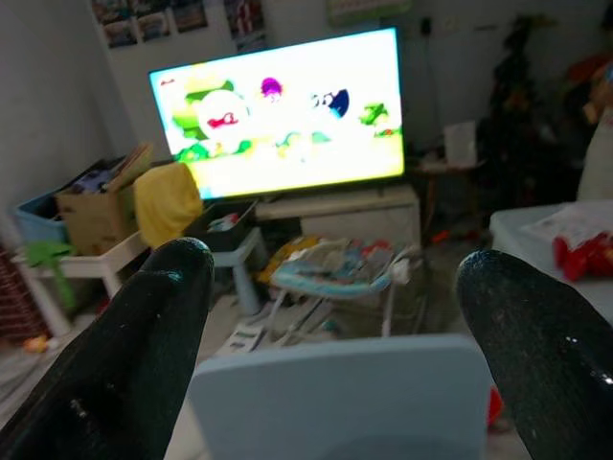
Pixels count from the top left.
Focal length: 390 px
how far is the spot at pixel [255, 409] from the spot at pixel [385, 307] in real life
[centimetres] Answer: 72.4 cm
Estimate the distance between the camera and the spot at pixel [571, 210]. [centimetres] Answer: 103.8 cm
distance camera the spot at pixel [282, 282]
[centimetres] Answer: 117.0 cm
